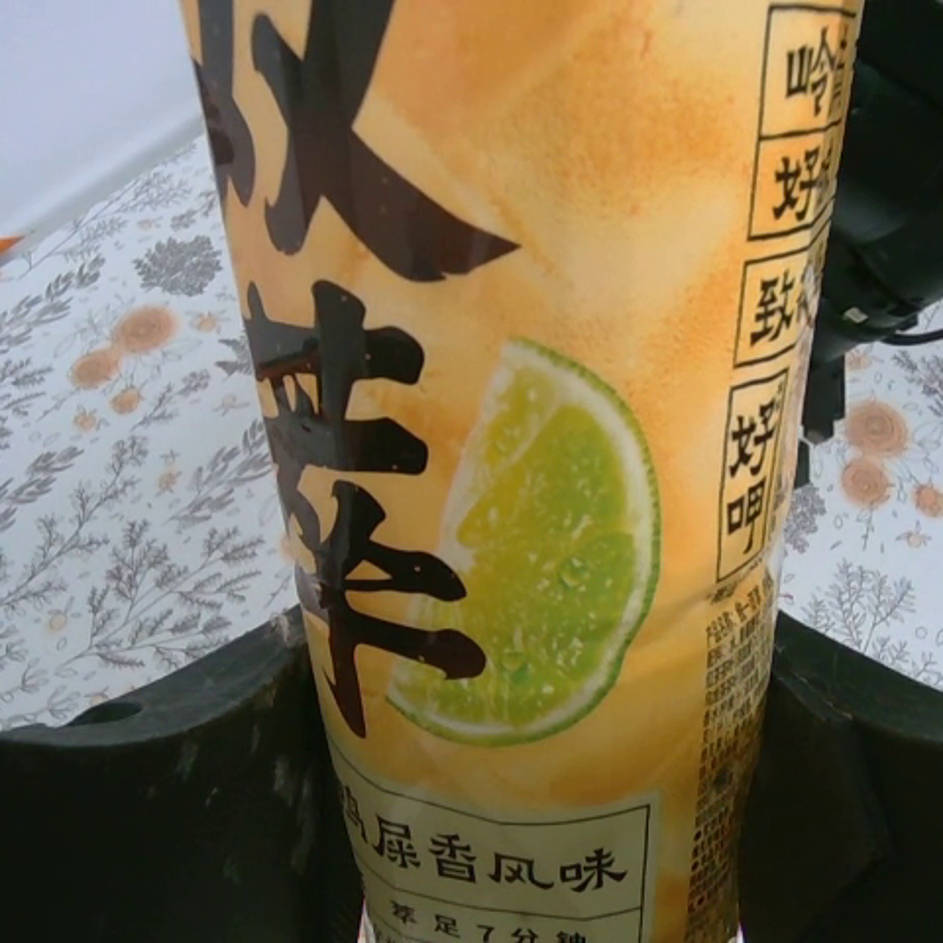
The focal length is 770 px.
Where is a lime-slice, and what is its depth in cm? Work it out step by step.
Position in the image: (553, 509)
Endpoints: (442, 525), (652, 591)
Apparent size = sqrt((652 - 442)^2 + (591 - 525)^2) = 220 px
Physical size ≈ 2.0 cm
Distance from the camera = focal length * physical size / apparent size = 770 * 2.0 / 220 = 7.0 cm
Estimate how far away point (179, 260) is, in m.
0.550
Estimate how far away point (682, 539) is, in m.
0.068
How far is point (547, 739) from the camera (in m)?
0.073
